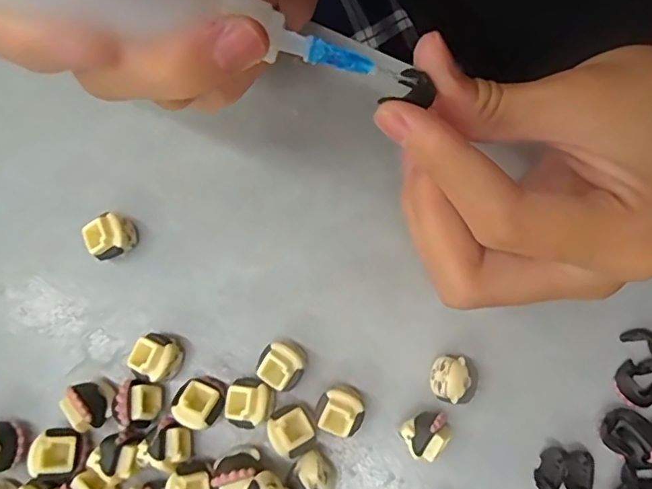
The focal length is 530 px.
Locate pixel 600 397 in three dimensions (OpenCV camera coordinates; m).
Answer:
(0.100, 0.056, 0.186)

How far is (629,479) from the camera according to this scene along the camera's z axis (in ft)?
0.568

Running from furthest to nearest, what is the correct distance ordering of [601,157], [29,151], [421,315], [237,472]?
[29,151], [421,315], [237,472], [601,157]

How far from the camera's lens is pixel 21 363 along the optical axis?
0.659 feet

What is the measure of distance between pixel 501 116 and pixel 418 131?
0.031m

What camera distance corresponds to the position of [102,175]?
0.211 metres

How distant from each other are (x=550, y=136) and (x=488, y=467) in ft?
0.378

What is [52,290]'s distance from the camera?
0.206 meters

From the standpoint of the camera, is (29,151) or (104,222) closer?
(104,222)

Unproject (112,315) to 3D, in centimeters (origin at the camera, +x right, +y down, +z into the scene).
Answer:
(-7.9, 2.6, 20.3)

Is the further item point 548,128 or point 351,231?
point 351,231

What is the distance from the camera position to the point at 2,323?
204 millimetres

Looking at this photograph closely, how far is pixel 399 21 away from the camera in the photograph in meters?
0.380

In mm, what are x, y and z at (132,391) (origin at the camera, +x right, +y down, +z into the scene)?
(-65, 50, 183)

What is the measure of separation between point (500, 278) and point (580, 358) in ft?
0.236

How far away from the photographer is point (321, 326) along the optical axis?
7.75 inches

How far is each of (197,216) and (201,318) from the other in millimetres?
39

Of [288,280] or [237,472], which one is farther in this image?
[288,280]

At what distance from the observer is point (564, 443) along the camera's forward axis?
0.183 metres

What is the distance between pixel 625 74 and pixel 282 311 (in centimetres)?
13.8

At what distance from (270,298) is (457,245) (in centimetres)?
8.2

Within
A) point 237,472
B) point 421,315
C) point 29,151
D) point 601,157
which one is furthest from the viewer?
point 29,151

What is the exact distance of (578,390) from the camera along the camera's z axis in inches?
7.37
